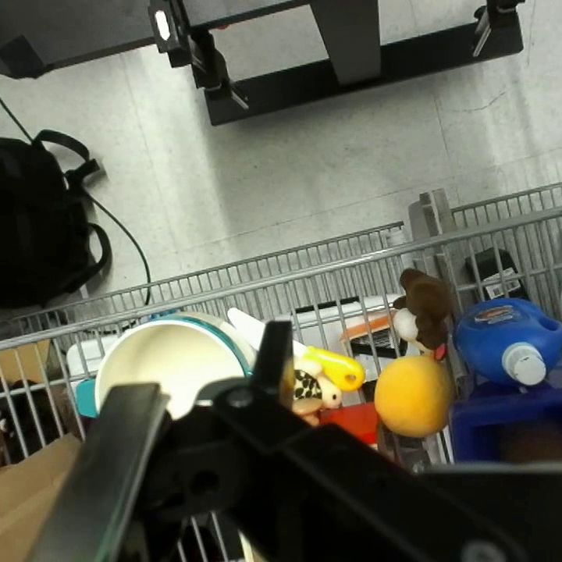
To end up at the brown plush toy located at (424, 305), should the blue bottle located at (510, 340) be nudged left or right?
Left
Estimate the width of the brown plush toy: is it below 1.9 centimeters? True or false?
False
